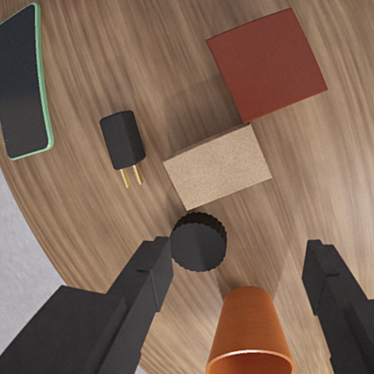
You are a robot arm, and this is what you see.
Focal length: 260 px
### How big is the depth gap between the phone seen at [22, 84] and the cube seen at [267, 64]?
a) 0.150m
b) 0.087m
b

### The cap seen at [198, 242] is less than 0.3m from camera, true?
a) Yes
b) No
a

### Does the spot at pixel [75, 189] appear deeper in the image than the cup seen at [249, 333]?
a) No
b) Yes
b

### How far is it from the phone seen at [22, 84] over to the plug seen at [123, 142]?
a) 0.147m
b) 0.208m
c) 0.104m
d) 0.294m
a

